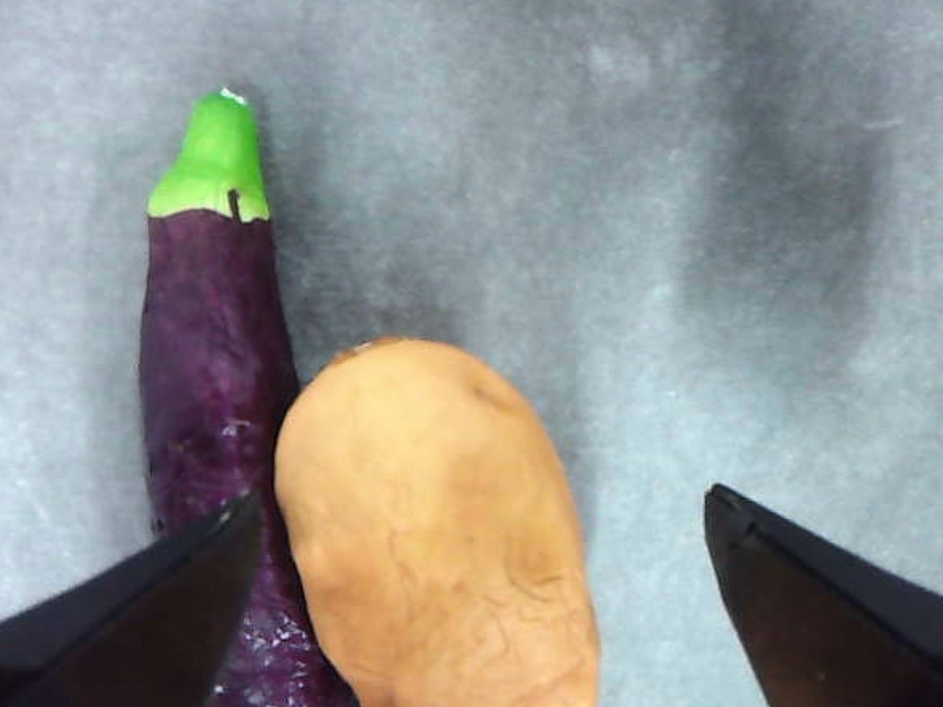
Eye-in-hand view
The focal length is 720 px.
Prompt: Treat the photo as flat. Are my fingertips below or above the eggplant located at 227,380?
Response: below

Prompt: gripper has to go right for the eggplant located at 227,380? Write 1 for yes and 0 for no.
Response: 0

